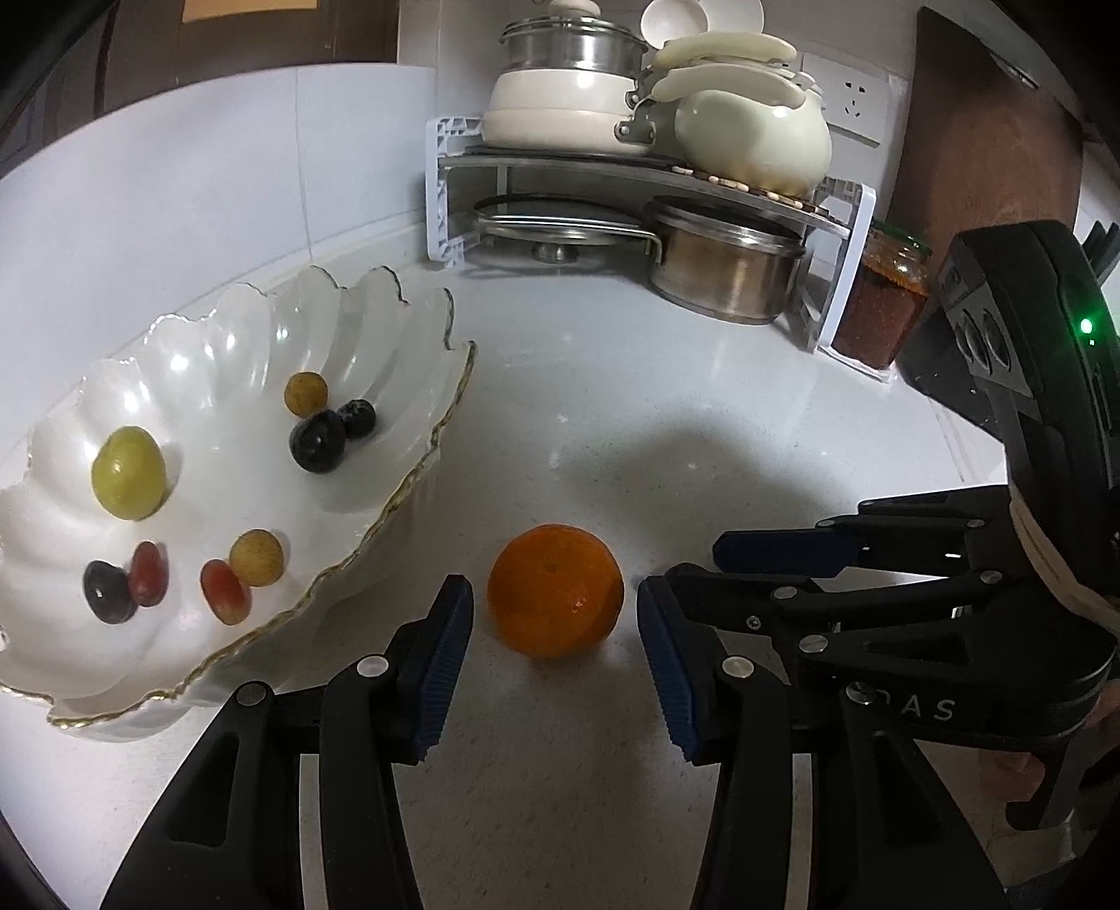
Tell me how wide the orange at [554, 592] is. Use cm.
4.4
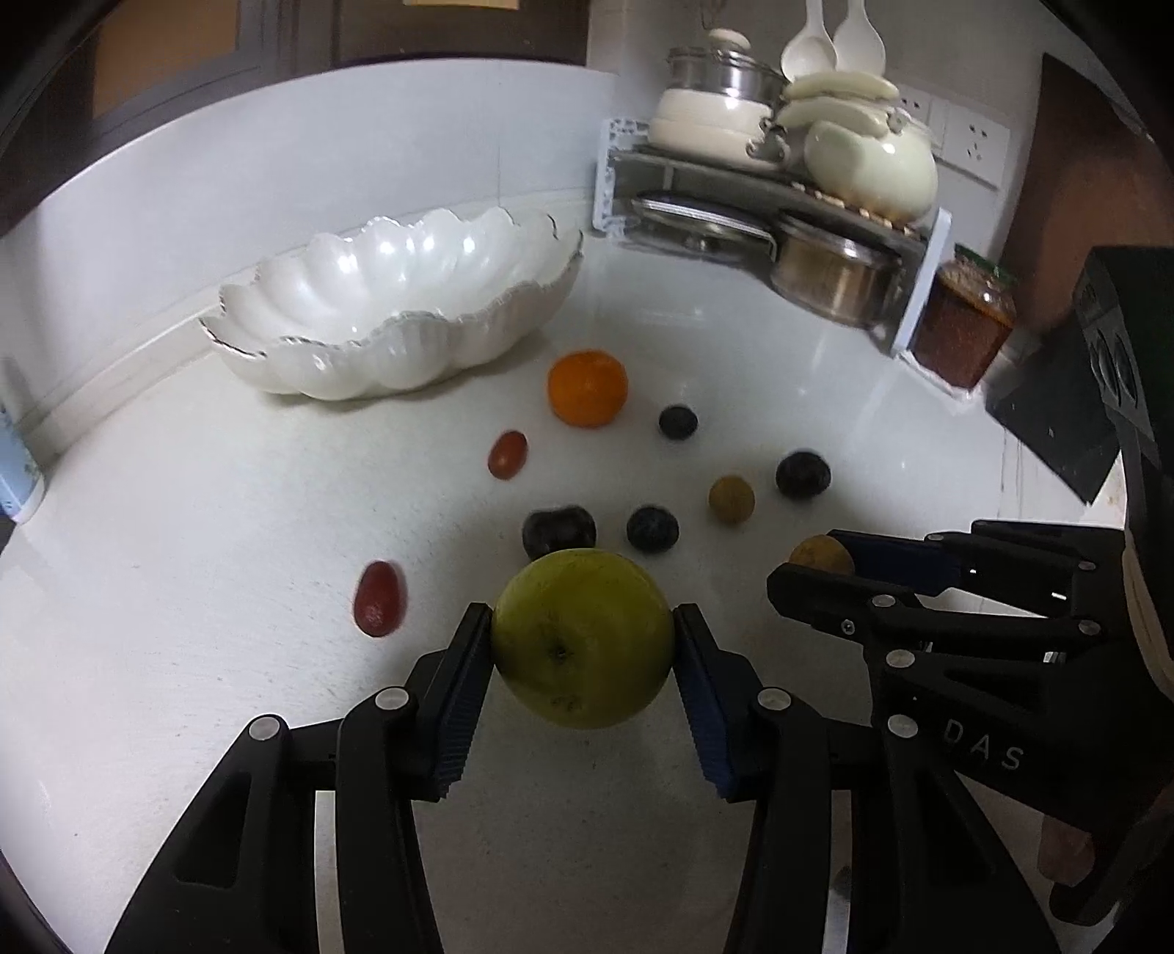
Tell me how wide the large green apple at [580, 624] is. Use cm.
4.4
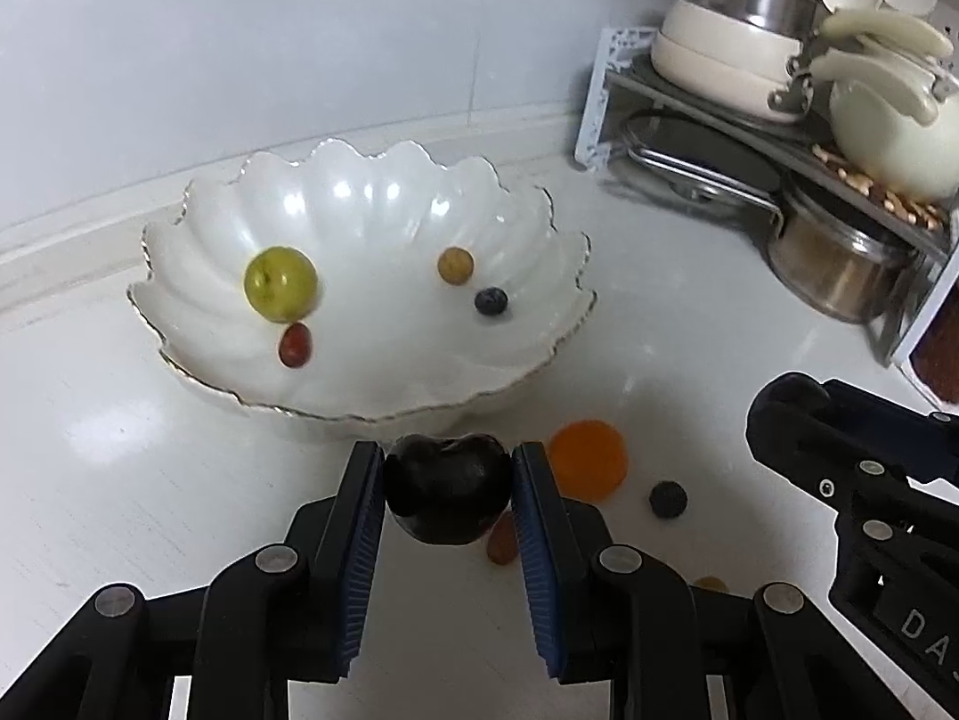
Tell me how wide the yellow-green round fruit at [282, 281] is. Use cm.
4.7
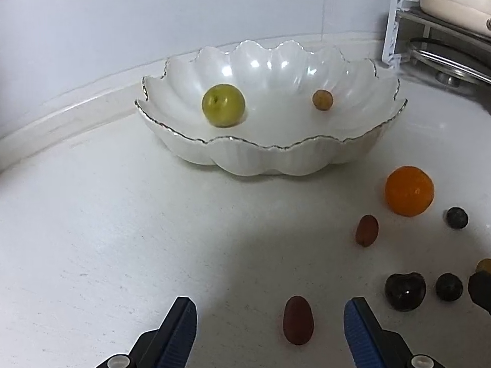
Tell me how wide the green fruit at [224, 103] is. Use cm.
4.8
